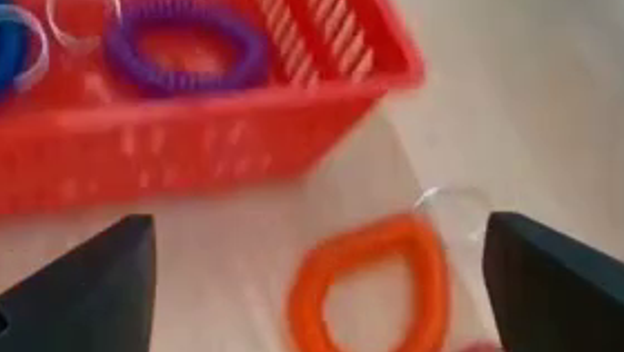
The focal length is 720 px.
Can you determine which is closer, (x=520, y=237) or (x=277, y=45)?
(x=520, y=237)

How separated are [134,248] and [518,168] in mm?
191

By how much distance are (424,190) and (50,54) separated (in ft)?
0.429

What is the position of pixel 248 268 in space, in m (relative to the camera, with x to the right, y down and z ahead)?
(-0.019, 0.026, 0.209)

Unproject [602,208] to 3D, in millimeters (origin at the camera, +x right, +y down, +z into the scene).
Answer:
(99, 10, 257)

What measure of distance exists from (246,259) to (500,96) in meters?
0.123

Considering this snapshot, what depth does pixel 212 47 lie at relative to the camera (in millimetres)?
246

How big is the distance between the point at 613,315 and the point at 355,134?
0.172 meters

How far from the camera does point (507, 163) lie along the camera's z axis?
25.7 centimetres

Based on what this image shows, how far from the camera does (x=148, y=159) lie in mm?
184

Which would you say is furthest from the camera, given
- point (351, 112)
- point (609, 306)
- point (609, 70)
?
point (609, 70)

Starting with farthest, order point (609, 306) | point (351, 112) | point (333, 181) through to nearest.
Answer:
point (333, 181) → point (351, 112) → point (609, 306)

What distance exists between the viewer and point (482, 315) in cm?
22.2

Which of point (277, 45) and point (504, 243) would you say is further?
point (277, 45)

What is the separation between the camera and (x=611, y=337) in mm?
79

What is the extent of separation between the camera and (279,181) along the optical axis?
22.8 centimetres

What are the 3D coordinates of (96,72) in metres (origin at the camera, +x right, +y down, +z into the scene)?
(-0.071, -0.034, 0.230)

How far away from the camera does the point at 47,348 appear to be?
6.5 centimetres

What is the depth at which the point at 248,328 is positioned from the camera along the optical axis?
7.86 inches

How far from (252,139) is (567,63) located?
16.2 cm

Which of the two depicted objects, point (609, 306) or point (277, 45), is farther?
point (277, 45)

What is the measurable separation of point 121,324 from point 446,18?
0.767 ft

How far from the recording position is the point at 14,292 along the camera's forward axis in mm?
76
